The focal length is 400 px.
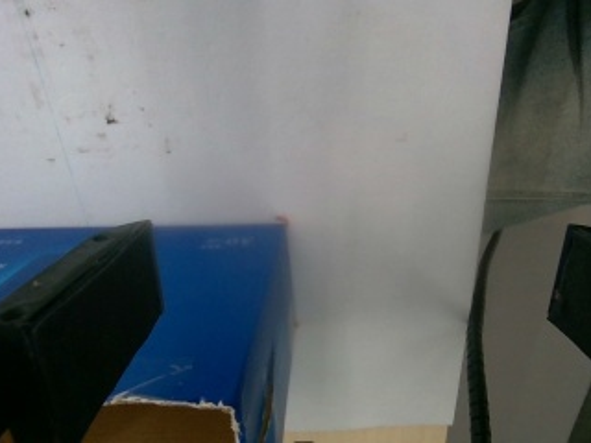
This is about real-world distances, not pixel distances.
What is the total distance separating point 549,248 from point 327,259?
0.970 meters

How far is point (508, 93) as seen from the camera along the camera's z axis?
0.373m

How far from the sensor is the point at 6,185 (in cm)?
30.6

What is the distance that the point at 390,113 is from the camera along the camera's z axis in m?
0.258

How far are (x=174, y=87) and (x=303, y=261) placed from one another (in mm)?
152

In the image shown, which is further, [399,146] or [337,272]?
[337,272]

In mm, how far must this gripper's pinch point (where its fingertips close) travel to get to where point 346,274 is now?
203

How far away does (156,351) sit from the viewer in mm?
183

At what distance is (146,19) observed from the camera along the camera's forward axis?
249 millimetres

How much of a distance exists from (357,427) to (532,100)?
35.3 cm

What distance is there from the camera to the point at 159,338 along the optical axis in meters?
0.191

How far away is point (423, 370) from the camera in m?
0.346

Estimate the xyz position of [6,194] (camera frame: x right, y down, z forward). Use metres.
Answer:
(-0.217, -0.020, 0.310)

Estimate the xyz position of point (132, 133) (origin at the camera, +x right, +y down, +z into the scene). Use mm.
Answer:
(-112, -60, 281)

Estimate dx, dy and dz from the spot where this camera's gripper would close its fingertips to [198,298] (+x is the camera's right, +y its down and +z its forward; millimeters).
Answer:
(-67, 34, 107)

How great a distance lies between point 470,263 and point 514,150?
0.478 feet

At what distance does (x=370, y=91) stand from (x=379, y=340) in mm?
203

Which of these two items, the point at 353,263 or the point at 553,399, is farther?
the point at 553,399

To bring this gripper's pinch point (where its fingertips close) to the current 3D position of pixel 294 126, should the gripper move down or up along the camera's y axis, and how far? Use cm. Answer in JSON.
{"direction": "up", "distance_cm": 7.1}

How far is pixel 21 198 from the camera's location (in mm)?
310

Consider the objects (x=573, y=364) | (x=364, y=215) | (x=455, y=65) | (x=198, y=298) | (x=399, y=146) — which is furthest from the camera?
(x=573, y=364)

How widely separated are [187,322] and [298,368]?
0.184 m

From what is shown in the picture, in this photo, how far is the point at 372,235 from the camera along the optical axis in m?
0.296

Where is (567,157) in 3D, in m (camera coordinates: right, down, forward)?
(0.255, -0.060, 0.360)

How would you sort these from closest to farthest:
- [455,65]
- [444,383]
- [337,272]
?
[455,65] < [337,272] < [444,383]

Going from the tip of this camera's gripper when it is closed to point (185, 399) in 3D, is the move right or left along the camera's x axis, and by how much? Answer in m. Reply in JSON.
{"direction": "left", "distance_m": 0.057}

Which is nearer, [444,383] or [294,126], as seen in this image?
[294,126]
